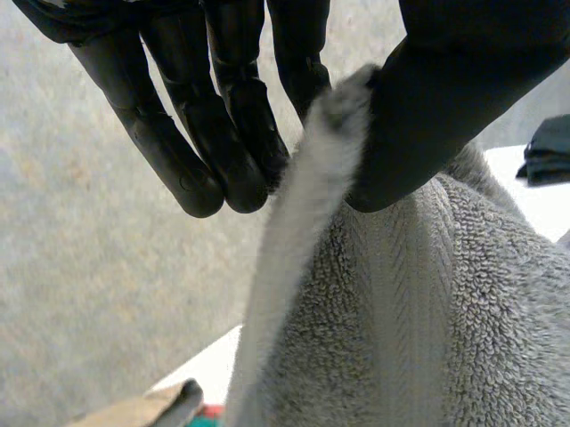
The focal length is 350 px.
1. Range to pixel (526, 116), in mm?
1026 millimetres.
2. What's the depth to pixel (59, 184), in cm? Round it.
58 centimetres.
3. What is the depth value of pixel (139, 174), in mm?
627 millimetres.
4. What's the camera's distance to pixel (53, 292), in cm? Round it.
59 centimetres.
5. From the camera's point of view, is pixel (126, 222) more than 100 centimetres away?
No.
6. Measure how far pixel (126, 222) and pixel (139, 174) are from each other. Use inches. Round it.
4 inches.
